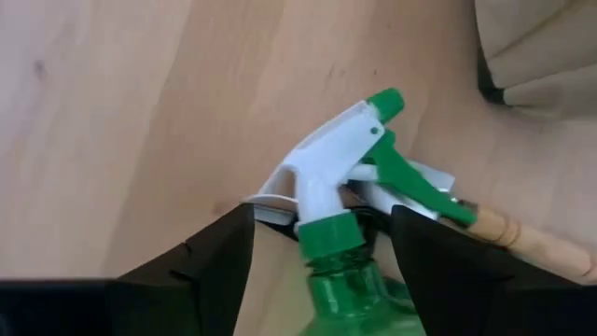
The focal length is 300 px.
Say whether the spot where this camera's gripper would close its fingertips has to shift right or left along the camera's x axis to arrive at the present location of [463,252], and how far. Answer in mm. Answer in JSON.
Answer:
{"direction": "right", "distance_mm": 28}

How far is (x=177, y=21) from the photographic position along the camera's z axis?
160 mm

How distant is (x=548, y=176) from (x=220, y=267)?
0.20 metres

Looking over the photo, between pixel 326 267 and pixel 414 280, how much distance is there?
4.3 cm

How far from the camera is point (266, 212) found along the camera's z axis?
0.527 feet

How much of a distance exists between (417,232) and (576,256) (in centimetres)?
16.1

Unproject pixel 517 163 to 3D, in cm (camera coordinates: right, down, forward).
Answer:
(13.0, -0.2, 17.6)

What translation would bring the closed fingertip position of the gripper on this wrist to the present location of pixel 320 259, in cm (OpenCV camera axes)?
(-0.1, 1.9, 1.5)

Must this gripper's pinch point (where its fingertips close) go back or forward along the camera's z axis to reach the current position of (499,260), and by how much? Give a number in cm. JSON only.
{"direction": "back", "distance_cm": 4.3}

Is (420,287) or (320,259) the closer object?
(420,287)

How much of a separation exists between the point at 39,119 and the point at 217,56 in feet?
0.33

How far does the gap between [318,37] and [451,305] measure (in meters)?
0.14

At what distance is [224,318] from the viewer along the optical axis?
0.08m

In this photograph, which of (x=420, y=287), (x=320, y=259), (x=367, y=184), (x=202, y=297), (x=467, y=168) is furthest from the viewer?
(x=467, y=168)

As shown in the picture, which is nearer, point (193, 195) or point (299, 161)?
point (299, 161)

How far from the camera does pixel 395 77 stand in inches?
6.67

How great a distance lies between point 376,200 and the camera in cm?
15.4

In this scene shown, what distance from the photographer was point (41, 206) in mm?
159

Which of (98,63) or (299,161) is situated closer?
(299,161)

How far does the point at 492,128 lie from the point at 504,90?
0.02m

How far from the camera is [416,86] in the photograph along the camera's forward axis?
170 mm

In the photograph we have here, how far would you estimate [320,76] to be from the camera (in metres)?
0.17

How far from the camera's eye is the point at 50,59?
15.7 cm

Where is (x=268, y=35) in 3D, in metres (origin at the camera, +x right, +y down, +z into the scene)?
(-0.016, -0.072, 0.164)

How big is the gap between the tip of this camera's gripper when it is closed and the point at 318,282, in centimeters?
3.3

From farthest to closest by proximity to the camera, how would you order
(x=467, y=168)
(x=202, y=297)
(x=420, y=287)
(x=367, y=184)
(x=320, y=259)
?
(x=467, y=168) > (x=367, y=184) > (x=320, y=259) > (x=420, y=287) > (x=202, y=297)

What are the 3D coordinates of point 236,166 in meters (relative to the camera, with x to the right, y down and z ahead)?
(-0.033, 0.000, 0.165)
